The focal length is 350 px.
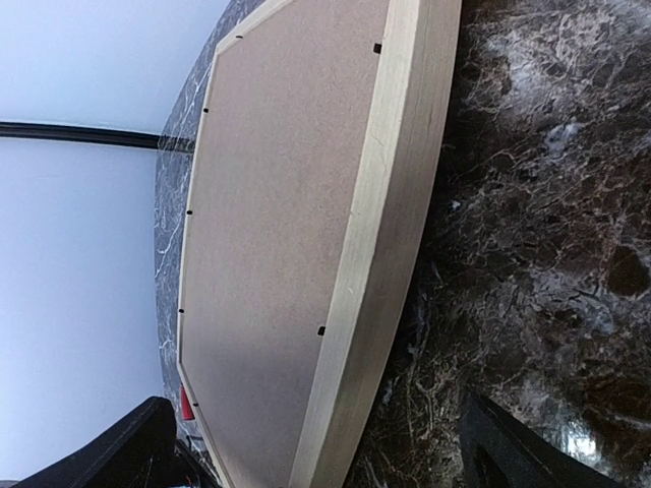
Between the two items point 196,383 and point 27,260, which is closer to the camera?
point 196,383

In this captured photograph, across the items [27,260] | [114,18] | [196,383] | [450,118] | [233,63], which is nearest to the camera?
[450,118]

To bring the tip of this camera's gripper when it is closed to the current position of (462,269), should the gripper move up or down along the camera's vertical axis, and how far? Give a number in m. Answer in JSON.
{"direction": "up", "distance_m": 0.041}

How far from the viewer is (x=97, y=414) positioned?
0.626 m

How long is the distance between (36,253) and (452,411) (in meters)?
0.866

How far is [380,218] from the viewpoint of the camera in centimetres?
12.4

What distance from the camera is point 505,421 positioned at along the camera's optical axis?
72mm

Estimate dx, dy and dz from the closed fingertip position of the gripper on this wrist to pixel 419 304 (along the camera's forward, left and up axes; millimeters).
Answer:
(66, -49, 23)

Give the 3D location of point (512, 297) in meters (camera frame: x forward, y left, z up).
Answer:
(0.121, -0.077, -0.021)

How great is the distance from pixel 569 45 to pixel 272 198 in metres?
0.185

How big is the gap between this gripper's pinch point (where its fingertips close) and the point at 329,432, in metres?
0.063

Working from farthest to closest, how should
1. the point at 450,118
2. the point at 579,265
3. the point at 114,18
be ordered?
the point at 114,18 > the point at 450,118 > the point at 579,265

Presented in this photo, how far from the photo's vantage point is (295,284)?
0.629 feet

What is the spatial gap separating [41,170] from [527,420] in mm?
980

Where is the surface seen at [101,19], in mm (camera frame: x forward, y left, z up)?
(429, 366, 383)

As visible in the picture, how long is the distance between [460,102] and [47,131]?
0.937 meters

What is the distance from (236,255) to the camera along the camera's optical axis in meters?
0.273

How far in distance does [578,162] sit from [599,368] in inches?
2.92

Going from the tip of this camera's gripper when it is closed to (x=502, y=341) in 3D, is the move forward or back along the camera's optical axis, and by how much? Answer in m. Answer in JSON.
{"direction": "forward", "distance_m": 0.029}

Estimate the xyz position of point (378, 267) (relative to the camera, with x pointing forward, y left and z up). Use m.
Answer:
(0.131, -0.024, -0.009)

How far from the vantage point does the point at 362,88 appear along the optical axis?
0.148 metres

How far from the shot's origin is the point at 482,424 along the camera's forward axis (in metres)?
0.079

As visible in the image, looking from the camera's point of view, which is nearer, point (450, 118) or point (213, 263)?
point (450, 118)

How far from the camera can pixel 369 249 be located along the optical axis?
0.128m

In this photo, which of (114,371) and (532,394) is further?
(114,371)

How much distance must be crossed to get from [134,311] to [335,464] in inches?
28.93

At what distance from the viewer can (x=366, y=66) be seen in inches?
5.76
